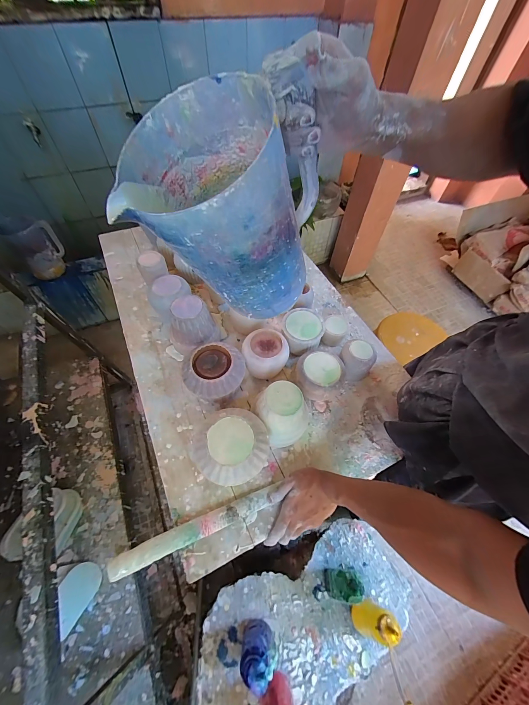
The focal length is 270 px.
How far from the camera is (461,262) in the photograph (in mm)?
1698

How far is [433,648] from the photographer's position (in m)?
0.925

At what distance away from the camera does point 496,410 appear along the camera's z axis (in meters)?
0.270

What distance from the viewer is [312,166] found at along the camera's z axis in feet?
1.057

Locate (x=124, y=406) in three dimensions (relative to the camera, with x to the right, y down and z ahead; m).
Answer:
(-0.697, 0.268, 1.338)

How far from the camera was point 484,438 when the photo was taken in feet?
0.984

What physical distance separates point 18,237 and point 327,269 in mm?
1643

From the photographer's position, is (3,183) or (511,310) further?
(511,310)

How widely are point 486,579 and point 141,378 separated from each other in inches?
24.70

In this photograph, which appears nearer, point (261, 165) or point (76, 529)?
point (261, 165)

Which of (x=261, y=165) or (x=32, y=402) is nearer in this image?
(x=261, y=165)

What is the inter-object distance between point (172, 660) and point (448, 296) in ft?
7.281

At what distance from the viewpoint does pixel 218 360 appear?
54.3 cm

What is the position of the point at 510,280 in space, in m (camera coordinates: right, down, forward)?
(1.417, -0.416, 1.552)

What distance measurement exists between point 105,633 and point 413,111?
119.9cm

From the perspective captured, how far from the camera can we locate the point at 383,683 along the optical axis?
2.807ft

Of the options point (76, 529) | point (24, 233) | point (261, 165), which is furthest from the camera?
point (24, 233)

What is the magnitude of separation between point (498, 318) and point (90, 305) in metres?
1.744

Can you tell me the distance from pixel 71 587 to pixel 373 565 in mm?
823

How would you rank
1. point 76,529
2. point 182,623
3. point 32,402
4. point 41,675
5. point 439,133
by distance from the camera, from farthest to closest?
point 182,623, point 76,529, point 32,402, point 41,675, point 439,133

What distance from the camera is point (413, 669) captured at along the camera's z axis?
0.894 m

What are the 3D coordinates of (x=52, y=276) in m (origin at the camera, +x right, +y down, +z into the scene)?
(-1.031, -0.372, 1.310)

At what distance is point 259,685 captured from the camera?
1.547 ft
